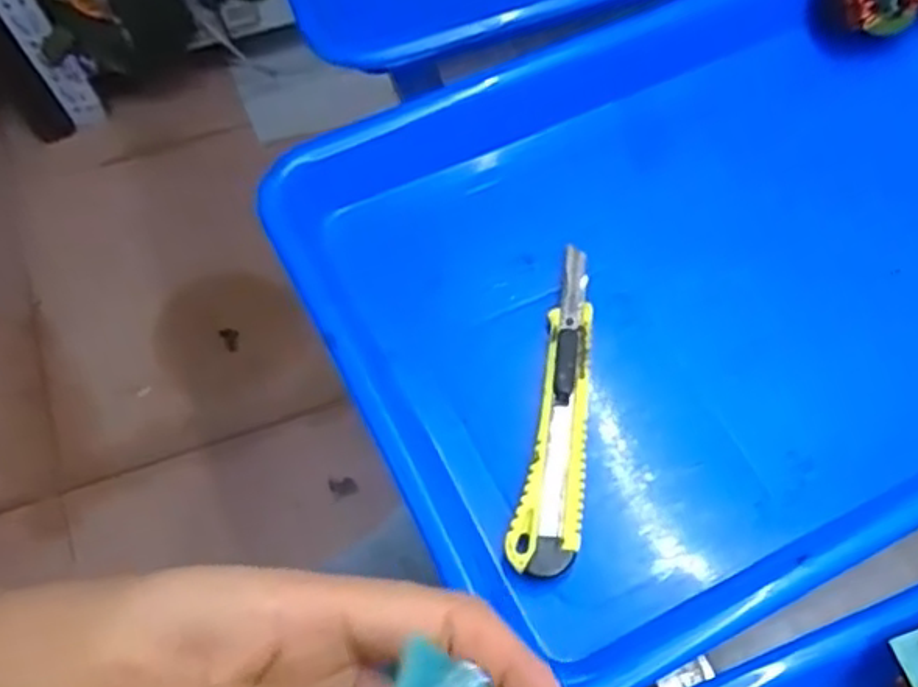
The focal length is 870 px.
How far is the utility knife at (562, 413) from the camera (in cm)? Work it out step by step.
Edge pixels: (585, 255), (521, 576)
Physical span across the line of sight: about 12.4 cm
Span in the image = sqrt((585 - 521)^2 + (576 - 255)^2) = 327 px
Depth = focal length * physical span / span in the image = 870 * 12.4 / 327 = 33.0 cm
